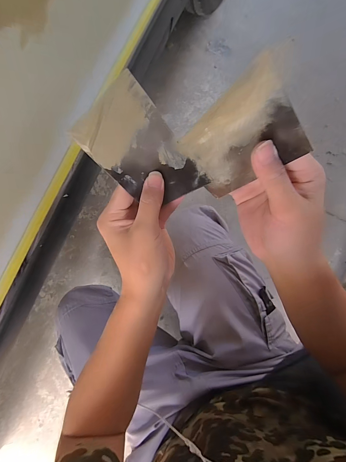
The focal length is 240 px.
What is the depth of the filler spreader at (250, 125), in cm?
20.6
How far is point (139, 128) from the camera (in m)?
0.232
